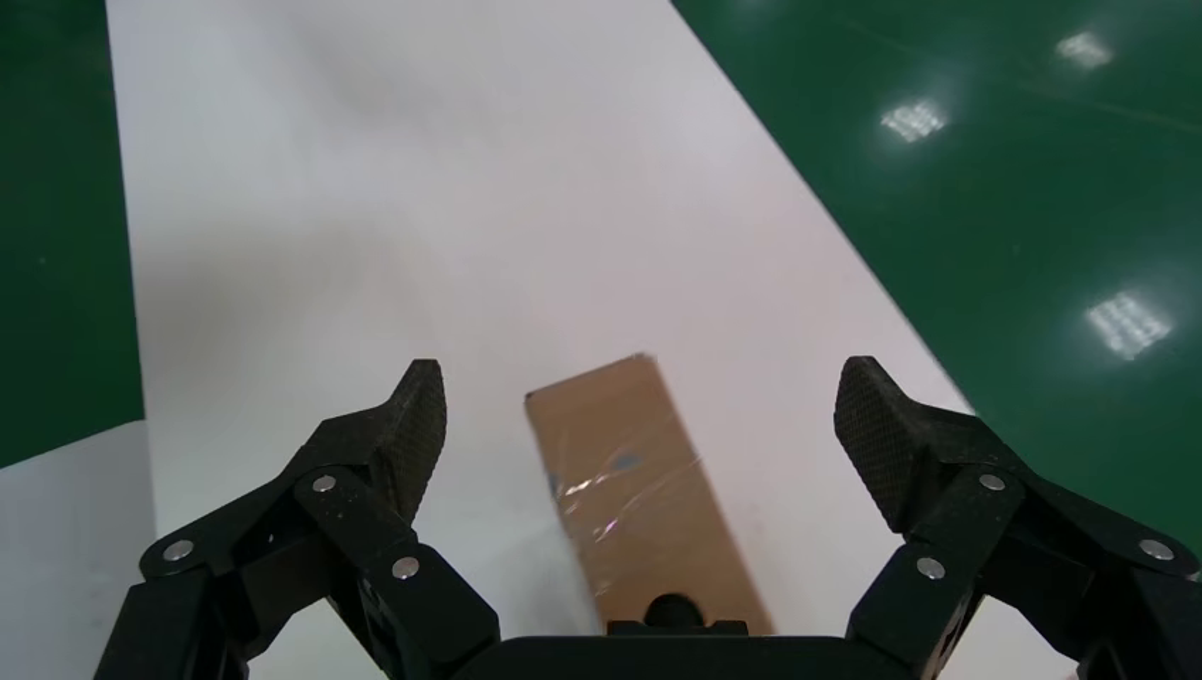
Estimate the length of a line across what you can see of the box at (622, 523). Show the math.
Real size ≈ 5.0 cm
Endpoints: (572, 546), (710, 486)
Size in pixels = √((710 - 572)² + (546 - 486)²) = 150 px
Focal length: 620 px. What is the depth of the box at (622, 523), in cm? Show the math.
Depth = focal length · real size / size in pixels = 620 · 5.0 / 150 = 20.7 cm
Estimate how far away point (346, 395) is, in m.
0.490
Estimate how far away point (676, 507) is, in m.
0.206
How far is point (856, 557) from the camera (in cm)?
44.2
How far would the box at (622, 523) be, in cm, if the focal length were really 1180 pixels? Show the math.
Depth = focal length · real size / size in pixels = 1180 · 5.0 / 150 = 39.3 cm
